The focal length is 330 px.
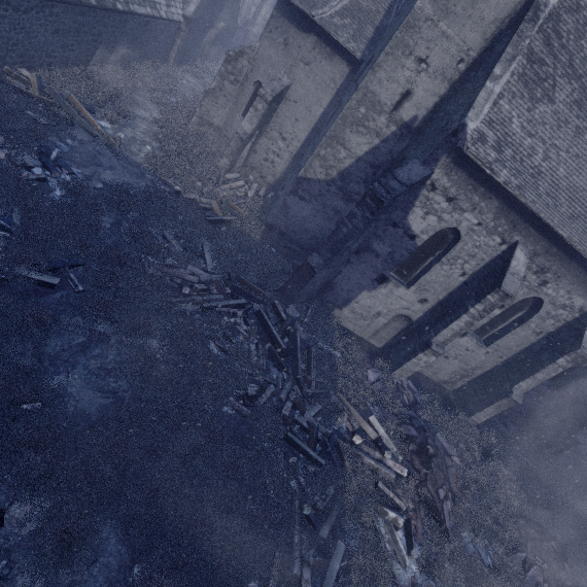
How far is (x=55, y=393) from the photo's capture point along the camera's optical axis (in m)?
5.97

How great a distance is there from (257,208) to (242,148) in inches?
110

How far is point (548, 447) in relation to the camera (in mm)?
14755

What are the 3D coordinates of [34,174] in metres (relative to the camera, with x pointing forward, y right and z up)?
(8.91, -7.16, 3.30)

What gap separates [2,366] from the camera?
18.1 feet

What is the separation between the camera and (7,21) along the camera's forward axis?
9.81 m

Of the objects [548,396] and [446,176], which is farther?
[548,396]

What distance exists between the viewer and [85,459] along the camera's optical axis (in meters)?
5.40

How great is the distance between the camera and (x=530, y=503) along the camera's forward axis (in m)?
12.3

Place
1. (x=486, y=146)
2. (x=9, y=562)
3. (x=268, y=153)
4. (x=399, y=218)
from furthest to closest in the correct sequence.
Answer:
(x=268, y=153)
(x=399, y=218)
(x=486, y=146)
(x=9, y=562)

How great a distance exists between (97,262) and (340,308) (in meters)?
8.27

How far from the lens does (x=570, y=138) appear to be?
9.68 m

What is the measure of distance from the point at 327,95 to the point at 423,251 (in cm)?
825

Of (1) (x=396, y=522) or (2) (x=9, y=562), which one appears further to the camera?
(1) (x=396, y=522)

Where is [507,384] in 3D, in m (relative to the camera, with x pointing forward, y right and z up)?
(13.15, 8.36, -3.55)

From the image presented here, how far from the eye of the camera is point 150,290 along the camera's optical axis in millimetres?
8360

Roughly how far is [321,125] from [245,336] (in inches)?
392

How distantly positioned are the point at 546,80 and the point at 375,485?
11987mm

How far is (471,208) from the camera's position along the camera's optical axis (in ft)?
32.9

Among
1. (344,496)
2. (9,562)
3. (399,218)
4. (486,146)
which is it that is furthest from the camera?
(399,218)

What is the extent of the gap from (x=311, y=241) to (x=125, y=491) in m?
10.5

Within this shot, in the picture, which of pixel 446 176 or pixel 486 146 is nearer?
pixel 486 146

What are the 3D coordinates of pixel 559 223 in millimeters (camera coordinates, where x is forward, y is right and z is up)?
(9597, 7653, 2013)
